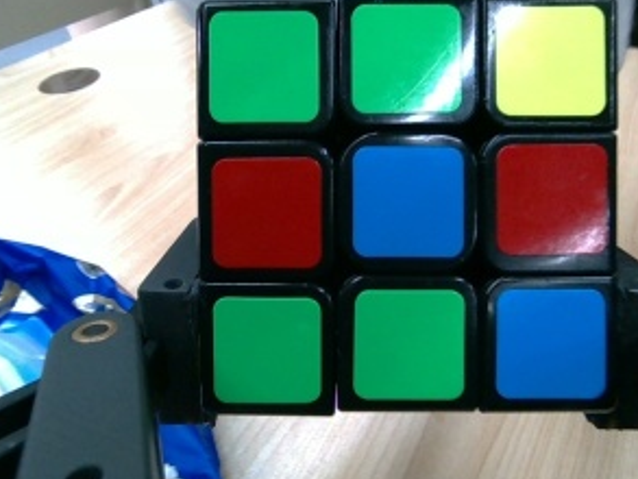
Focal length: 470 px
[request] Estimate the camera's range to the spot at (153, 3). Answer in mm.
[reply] Roughly 1744 millimetres
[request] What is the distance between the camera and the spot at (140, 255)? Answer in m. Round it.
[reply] Roughly 0.23 metres
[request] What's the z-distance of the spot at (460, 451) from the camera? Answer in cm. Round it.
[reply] Roughly 15 centimetres
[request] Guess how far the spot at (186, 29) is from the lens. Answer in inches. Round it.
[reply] Roughly 19 inches
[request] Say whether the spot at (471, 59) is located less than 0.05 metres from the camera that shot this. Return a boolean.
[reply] False
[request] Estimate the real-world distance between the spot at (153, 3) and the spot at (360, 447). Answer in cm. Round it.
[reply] Roughly 195 centimetres
